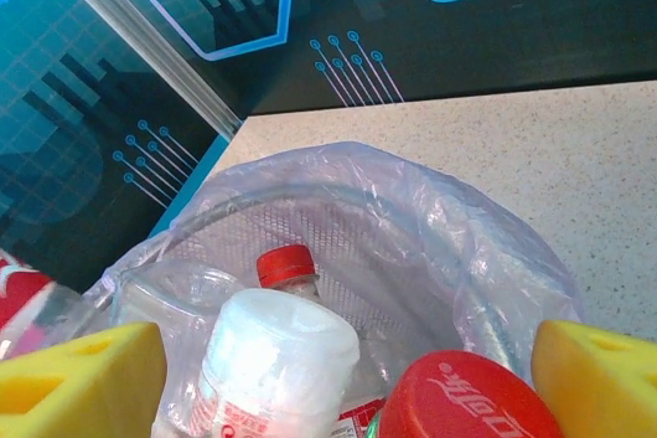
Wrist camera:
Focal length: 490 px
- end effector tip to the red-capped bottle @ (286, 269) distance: 6.2 in
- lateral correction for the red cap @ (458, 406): Right
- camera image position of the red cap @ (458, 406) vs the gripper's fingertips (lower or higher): Lower
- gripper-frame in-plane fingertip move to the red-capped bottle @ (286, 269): Left: 1.1 in, then down: 3.3 in
